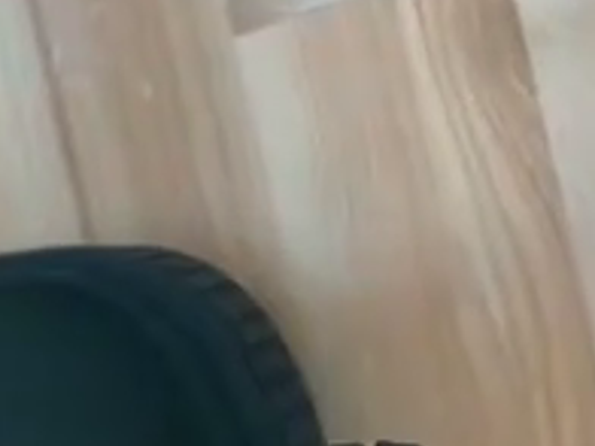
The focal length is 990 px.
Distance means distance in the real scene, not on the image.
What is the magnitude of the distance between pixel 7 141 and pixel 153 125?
28 mm

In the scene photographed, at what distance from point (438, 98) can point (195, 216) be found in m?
0.043

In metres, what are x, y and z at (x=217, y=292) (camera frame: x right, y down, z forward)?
(-0.012, 0.011, 0.147)

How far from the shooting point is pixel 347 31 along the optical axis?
0.506ft

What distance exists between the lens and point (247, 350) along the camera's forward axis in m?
0.141

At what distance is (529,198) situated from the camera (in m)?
0.145

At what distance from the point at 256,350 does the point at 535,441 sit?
0.043 m

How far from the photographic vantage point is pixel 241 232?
159 mm

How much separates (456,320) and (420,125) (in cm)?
3.0

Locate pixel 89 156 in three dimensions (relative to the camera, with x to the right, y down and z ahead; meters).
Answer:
(-0.035, -0.011, 0.168)

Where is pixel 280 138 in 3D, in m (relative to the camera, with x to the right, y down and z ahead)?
(-0.003, -0.013, 0.157)

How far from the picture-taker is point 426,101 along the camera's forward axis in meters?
0.150

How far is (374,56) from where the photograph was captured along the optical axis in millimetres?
153

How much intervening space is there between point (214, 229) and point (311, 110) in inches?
0.97

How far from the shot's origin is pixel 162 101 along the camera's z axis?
0.164 metres

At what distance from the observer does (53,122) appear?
17.1cm

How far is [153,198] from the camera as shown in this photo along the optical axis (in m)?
0.164

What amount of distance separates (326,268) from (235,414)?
0.102ft
